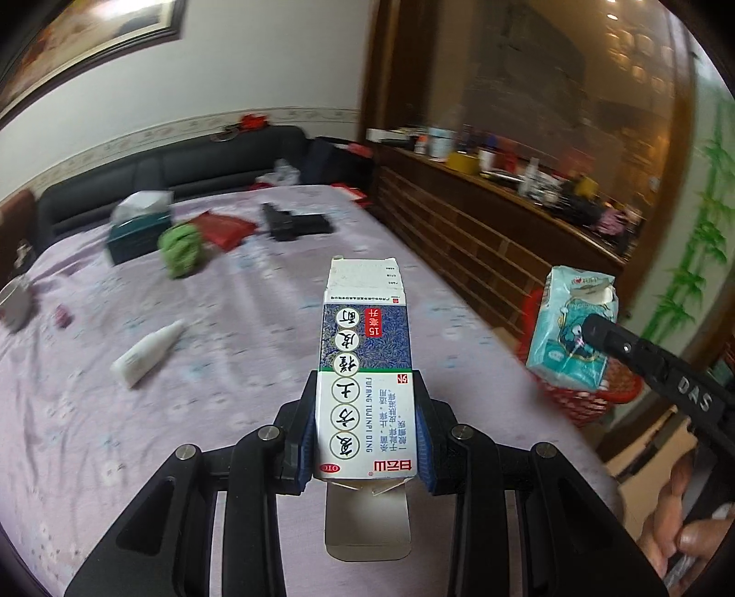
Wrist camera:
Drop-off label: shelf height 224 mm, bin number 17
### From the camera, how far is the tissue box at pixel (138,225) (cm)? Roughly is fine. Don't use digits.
Thirty-six centimetres.

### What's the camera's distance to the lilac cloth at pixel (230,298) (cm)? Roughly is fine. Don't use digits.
Thirty-two centimetres.

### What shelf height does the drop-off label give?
The label gives a shelf height of 224 mm.

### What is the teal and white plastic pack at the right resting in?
It is resting in a red plastic basket.

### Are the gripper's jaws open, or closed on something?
Closed on a small box

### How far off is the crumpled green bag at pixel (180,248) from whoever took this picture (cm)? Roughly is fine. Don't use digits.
Thirty-three centimetres.

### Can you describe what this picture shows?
A black gripper holds a small medicine box with Chinese writing above a table with a pale floral cloth, in a room with a dark sofa and a cluttered ledge.

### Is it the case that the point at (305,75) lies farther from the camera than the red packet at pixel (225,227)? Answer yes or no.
Yes.

